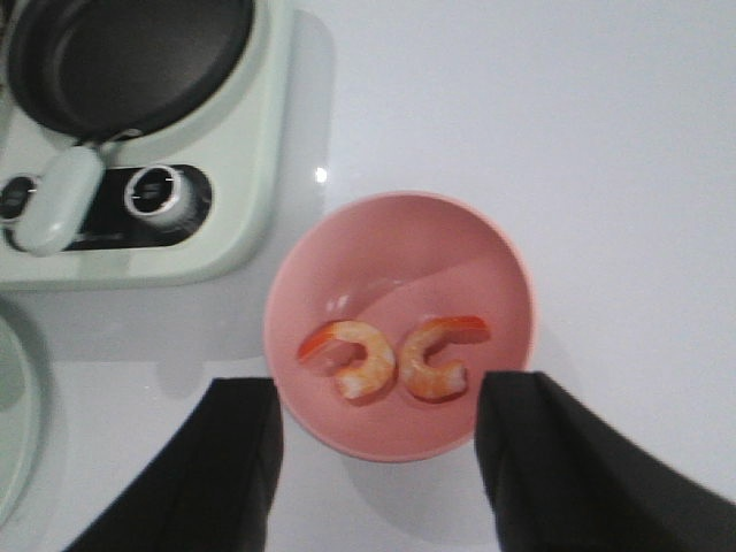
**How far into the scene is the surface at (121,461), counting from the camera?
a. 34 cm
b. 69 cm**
a. 34 cm

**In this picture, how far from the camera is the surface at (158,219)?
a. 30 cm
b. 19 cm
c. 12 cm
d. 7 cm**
a. 30 cm

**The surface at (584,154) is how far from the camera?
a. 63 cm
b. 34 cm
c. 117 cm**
b. 34 cm

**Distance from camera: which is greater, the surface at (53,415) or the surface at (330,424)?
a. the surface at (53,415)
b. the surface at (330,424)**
a. the surface at (53,415)

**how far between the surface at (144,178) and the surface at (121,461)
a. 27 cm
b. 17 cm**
b. 17 cm

